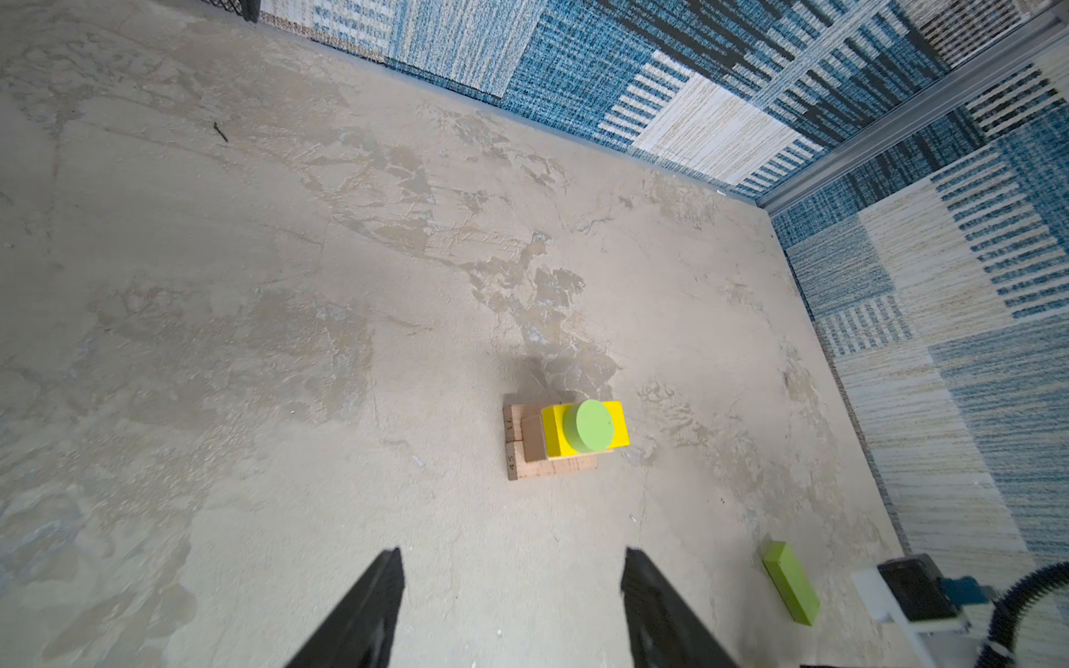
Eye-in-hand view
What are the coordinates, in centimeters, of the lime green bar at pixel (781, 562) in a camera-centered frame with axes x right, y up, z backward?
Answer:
[26.0, -21.7, -36.1]
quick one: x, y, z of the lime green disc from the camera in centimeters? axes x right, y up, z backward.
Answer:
[4.7, -5.7, -23.4]
